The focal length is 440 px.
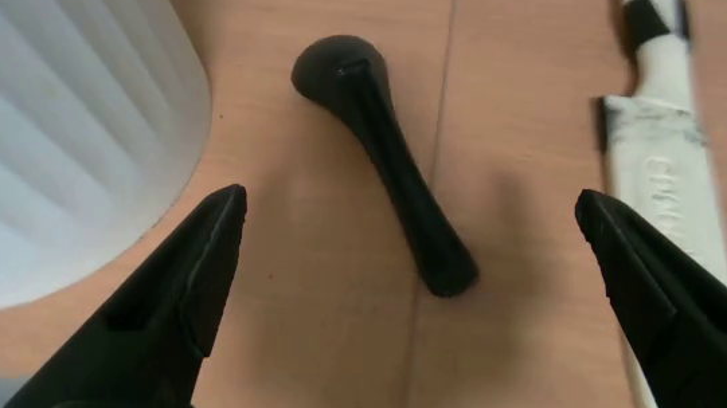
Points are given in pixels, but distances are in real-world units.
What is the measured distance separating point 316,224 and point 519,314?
10.2 cm

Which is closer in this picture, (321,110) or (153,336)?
(153,336)

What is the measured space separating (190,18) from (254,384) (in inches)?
8.36

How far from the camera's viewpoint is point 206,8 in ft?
0.89

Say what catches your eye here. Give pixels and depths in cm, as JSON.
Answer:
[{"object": "black utensil", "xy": [387, 172], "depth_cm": 20.8}]

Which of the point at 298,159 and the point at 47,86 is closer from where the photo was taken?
the point at 47,86

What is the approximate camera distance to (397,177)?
0.21m

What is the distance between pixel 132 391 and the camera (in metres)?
0.07

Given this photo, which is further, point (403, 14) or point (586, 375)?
point (403, 14)

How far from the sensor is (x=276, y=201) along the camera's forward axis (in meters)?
0.22

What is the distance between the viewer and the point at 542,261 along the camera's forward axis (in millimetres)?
205

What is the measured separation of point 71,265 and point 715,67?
1.245 feet

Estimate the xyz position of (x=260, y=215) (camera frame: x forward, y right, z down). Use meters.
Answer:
(0.214, -0.050, 0.006)

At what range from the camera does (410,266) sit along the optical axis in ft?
0.67

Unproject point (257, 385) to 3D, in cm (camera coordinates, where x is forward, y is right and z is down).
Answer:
(18.0, -4.3, 7.5)

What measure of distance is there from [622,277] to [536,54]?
22.3cm

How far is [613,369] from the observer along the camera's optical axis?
0.18 metres

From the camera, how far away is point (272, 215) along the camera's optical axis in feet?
0.70
